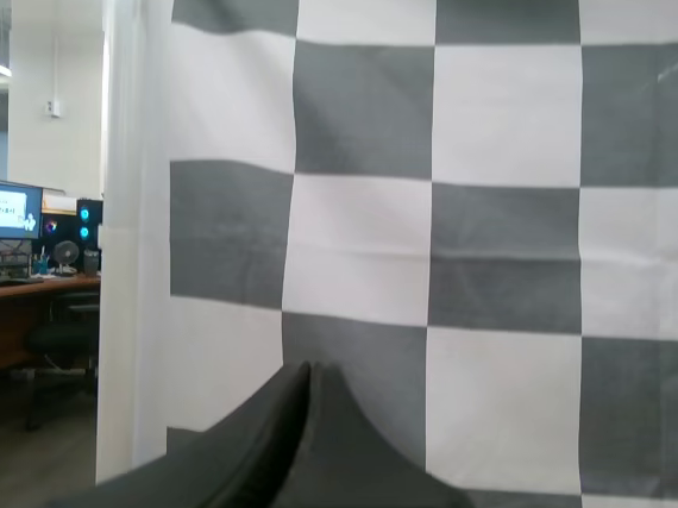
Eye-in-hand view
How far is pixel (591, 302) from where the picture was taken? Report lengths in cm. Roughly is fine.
I'd estimate 46 cm.

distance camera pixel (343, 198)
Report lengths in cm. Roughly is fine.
51 cm, roughly.

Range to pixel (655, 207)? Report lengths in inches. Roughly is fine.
18 in.

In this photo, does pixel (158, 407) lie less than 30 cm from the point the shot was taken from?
Nope.

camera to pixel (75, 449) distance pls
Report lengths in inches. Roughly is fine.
Depth: 89 in.

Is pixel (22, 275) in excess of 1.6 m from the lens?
Yep.

